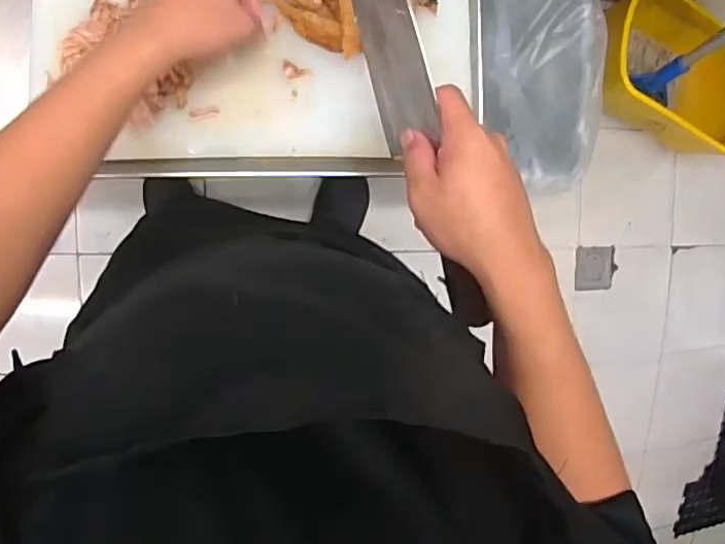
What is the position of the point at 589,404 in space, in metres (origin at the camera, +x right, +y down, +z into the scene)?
(0.155, 0.091, 0.406)

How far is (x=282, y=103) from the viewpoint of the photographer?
0.518 meters

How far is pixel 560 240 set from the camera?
5.060 feet

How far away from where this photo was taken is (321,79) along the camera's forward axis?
517 mm

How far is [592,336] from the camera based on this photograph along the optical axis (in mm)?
1632

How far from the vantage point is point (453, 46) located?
1.733 feet

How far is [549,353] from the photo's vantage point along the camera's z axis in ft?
1.268

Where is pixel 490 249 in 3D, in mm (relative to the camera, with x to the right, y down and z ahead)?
(78, -13, 381)

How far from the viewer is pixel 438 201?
0.385 meters

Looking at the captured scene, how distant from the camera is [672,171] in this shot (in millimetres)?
1559

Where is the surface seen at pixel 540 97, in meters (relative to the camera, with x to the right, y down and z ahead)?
(0.308, -0.294, 1.024)

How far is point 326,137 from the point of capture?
52.1 centimetres
